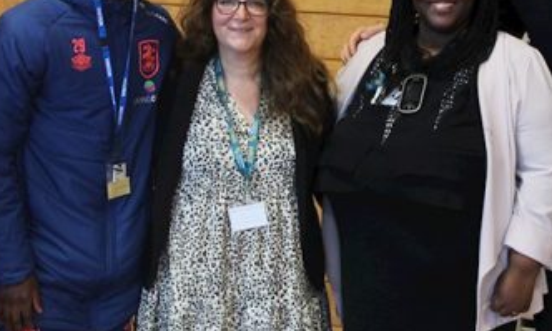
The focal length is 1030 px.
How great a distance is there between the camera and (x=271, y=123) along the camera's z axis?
2.37 metres

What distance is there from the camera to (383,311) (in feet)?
7.44

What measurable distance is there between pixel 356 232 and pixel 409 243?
14 cm

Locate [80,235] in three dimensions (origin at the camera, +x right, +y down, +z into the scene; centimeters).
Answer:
(-45, 16, 243)

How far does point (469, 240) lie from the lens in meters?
2.20

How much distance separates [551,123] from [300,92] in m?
0.57

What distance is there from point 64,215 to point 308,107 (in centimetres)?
61

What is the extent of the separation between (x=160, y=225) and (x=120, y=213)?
0.35 ft

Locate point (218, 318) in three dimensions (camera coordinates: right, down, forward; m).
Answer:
(-0.13, 0.35, 2.39)

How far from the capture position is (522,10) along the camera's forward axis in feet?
8.00

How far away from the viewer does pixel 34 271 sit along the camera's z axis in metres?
2.45

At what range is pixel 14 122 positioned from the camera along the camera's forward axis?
2.37 meters

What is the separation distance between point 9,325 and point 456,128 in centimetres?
112

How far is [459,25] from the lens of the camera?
2.25m

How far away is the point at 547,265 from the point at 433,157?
0.34 metres

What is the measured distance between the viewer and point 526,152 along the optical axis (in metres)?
2.19

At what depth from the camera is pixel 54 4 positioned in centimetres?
237

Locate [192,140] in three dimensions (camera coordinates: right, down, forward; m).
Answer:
(-0.19, -0.06, 2.36)
